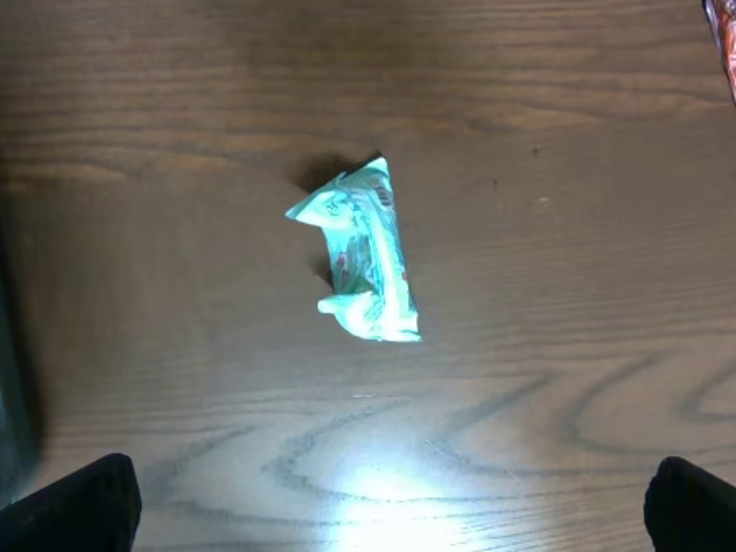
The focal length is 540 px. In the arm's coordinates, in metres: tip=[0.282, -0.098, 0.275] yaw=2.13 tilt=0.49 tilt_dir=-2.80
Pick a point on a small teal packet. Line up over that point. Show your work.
Small teal packet: at (349, 208)
Spot straight below the gripper: (339, 355)
Gap right in the image ≈ 0.005 m
Gap up in the image ≈ 0.101 m
Image right, in the arm's axes = (cos(yaw), sin(yaw)) = (cos(2.13), sin(2.13)) = (-0.531, 0.848)
Image up, in the arm's axes = (-sin(yaw), cos(yaw)) = (-0.848, -0.531)
Move = gap right × image right + gap up × image up = 0.005 × (-0.531, 0.848) + 0.101 × (-0.848, -0.531) = (-0.088, -0.049) m
New position = tip + move = (0.282, -0.098) + (-0.088, -0.049) = (0.194, -0.147) m
Length of the move = √((-0.088)² + (-0.049)²) = 0.101 m
Lined up before the move (within 0.02 m)? 0.101 ≥ 0.02, so no
